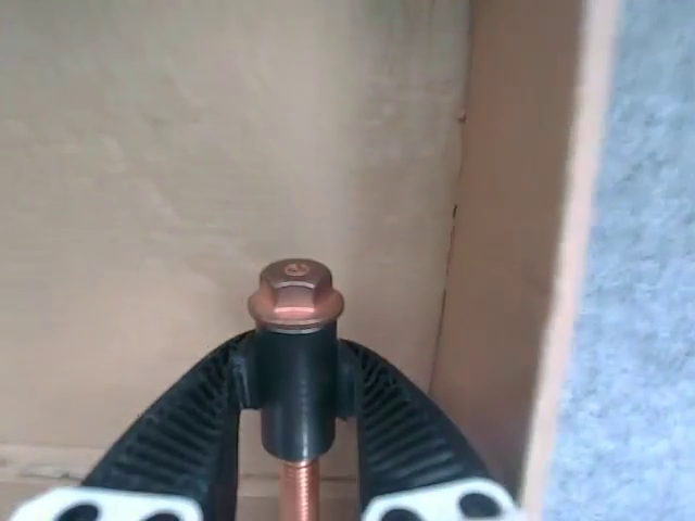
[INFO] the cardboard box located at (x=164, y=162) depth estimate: 15.4 cm
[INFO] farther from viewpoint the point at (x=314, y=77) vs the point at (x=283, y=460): the point at (x=314, y=77)
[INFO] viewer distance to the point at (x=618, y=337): 15.5 cm
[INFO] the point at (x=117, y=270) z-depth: 16.1 cm
